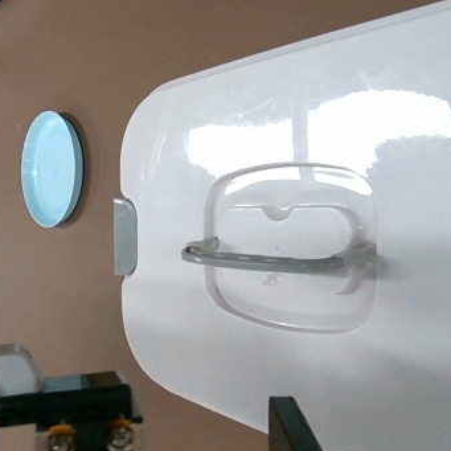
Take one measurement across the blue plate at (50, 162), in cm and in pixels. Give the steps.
Physical size: about 18.1 cm
Edge pixels: (52, 111), (52, 226)
Size in the image = 226 - 111 = 115 px
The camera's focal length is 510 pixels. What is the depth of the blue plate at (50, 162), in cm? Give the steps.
Distance from the camera = focal length * physical size / size in the image = 510 * 18.1 / 115 = 80.3 cm
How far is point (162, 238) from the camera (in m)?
0.39
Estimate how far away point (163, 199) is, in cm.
38.6
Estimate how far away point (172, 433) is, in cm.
62.9
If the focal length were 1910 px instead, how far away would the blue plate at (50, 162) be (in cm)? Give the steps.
Distance from the camera = focal length * physical size / size in the image = 1910 * 18.1 / 115 = 300.6 cm
